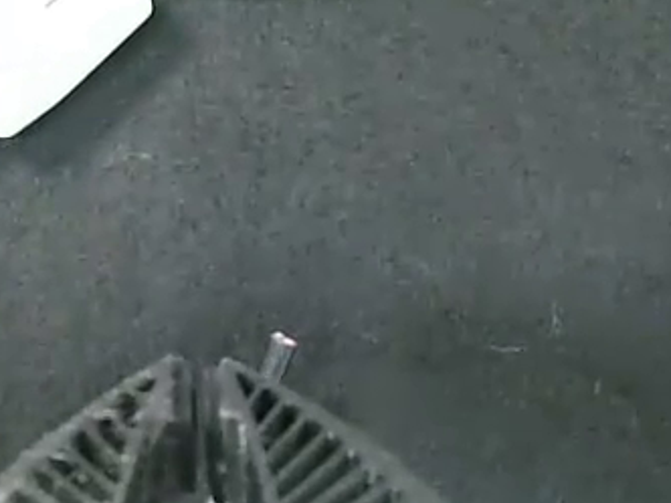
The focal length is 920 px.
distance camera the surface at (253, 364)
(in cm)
19.2 cm.
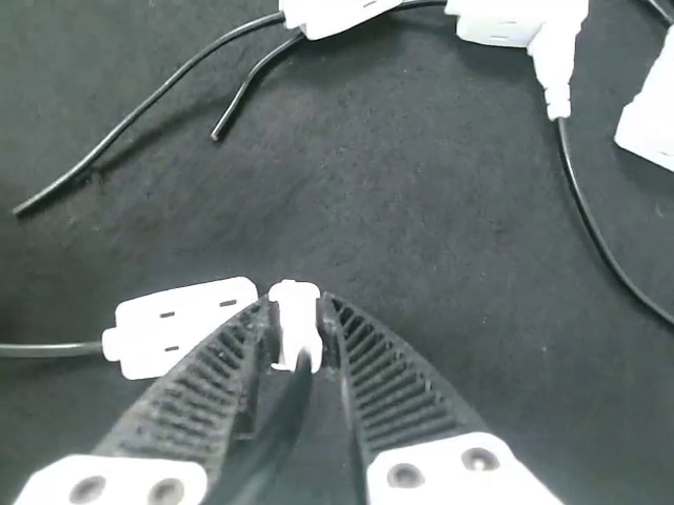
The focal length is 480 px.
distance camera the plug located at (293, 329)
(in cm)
12.9 cm.
